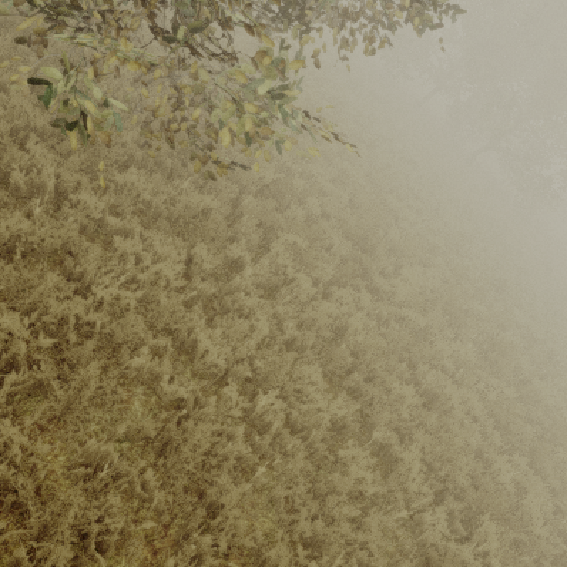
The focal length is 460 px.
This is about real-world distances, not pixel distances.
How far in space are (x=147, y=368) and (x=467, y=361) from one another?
663 centimetres

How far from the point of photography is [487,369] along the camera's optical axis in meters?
9.76

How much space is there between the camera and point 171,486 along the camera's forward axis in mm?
4517

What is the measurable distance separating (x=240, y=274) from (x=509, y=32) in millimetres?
23531

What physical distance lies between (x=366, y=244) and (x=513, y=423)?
171 inches

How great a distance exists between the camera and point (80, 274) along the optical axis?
204 inches

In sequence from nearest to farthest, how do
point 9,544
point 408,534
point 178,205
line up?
point 9,544, point 408,534, point 178,205

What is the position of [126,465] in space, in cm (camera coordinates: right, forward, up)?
(-129, 401, -146)

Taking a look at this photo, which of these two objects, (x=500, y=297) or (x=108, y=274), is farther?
(x=500, y=297)

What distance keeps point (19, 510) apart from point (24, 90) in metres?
3.68

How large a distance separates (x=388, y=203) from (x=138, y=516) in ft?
34.0

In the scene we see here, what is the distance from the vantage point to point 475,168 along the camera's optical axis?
28587mm

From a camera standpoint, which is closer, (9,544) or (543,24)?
(9,544)

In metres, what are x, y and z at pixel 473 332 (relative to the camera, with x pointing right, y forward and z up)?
(4.50, 10.75, -1.10)

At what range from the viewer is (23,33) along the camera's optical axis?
7.43 m

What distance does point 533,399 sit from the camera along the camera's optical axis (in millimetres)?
10206

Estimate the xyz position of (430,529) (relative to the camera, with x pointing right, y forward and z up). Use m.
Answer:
(1.79, 5.77, -2.91)

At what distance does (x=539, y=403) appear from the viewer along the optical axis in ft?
33.4

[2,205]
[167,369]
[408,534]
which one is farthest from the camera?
[408,534]

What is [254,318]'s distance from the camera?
20.4 ft

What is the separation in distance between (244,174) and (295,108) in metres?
3.48

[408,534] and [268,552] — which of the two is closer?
[268,552]

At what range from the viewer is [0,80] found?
6.13 metres
